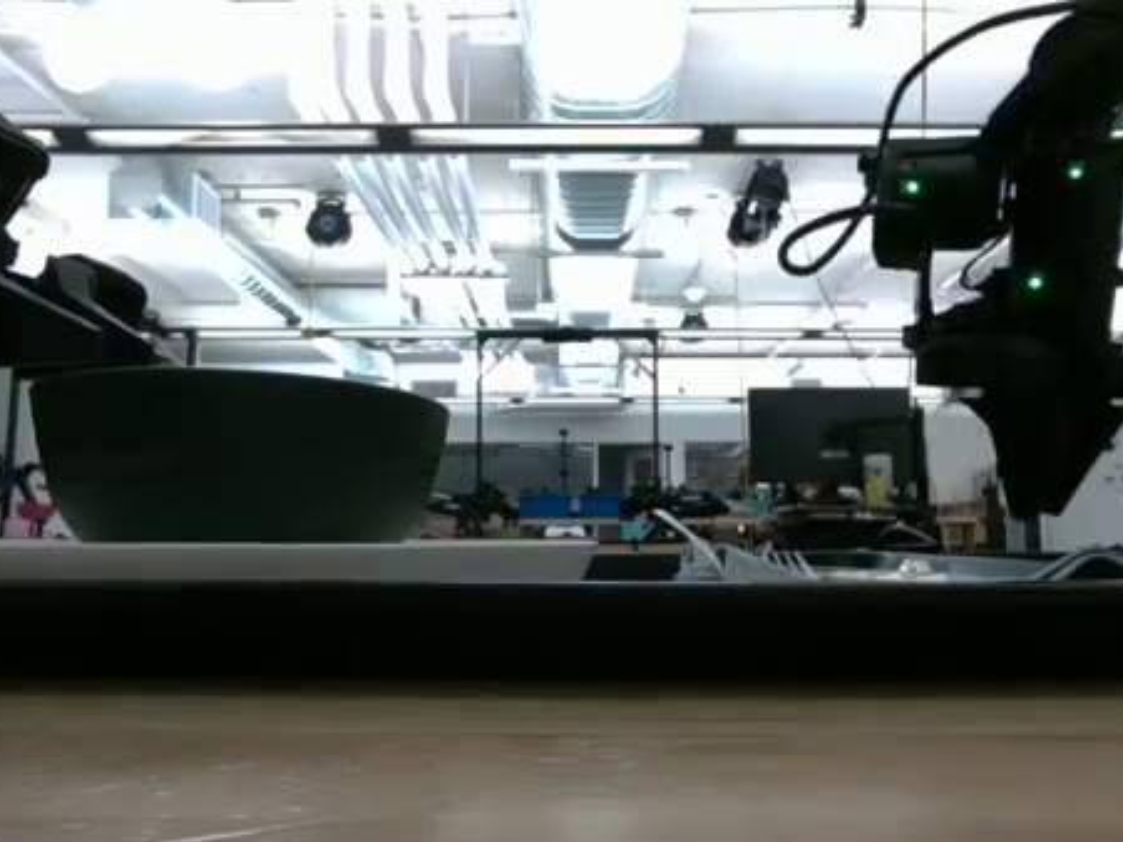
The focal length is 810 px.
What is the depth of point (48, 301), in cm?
36.6
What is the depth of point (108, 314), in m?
0.44
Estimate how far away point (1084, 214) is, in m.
0.44
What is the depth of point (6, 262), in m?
0.38
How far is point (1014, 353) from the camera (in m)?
0.40
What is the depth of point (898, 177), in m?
0.48
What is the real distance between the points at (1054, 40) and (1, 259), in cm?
54.9
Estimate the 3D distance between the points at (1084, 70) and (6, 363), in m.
0.54
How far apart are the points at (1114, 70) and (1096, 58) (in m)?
0.01
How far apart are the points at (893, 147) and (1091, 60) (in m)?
0.11
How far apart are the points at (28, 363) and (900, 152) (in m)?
0.47
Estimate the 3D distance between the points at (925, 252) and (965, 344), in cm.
9.7
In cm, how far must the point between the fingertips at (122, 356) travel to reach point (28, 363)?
3.3
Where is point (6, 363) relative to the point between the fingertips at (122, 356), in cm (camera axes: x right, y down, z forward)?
-3.8, 0.5, -1.6
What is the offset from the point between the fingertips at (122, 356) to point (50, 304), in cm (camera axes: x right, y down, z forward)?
-4.7, -2.6, 2.5
